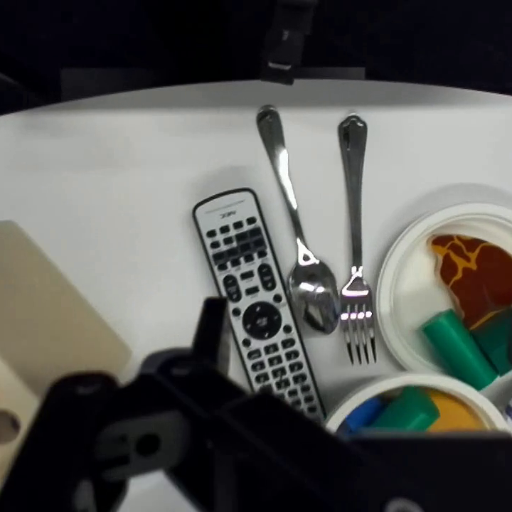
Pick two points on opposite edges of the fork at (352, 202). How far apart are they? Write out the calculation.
Actual size ≈ 20.0 cm
Opposite edges: (349, 115), (359, 363)
Apparent size = √((359 − 349)² + (363 − 115)²) = 248 px
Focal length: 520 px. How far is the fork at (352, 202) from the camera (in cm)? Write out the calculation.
Distance from the camera = focal length × actual size ÷ apparent size = 520 × 20.0 ÷ 248 = 41.9 cm
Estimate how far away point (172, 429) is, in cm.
10.1
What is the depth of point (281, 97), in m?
0.40
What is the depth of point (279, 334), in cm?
40.1
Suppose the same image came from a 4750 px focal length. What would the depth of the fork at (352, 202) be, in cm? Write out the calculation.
Distance from the camera = focal length × actual size ÷ apparent size = 4750 × 20.0 ÷ 248 = 383.1 cm
